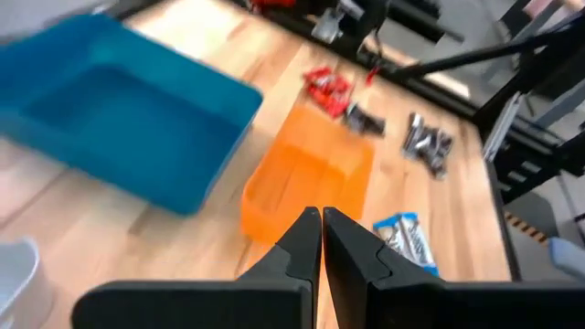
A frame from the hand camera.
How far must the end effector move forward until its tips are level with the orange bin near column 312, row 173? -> 30.3 centimeters
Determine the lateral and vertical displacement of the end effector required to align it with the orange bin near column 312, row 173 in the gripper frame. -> 1.3 centimeters right and 9.9 centimeters down
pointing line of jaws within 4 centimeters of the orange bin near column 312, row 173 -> No
